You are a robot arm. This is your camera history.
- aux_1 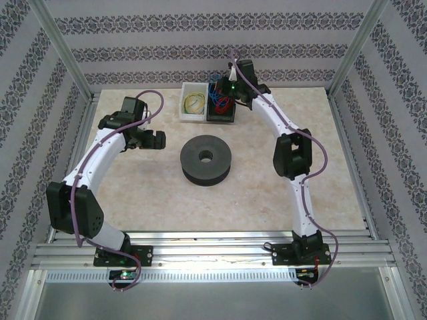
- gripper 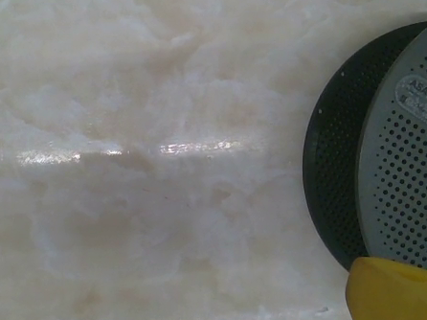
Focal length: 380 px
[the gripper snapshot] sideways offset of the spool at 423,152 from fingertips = right by 13.5 centimeters
